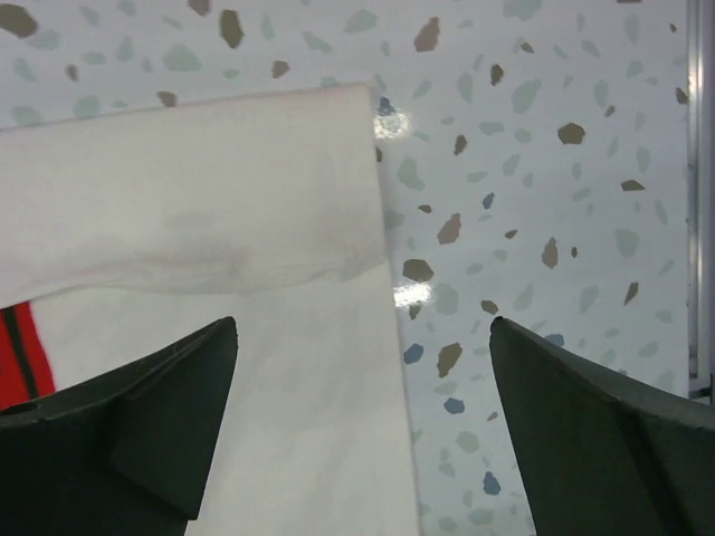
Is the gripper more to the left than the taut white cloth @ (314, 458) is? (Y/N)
N
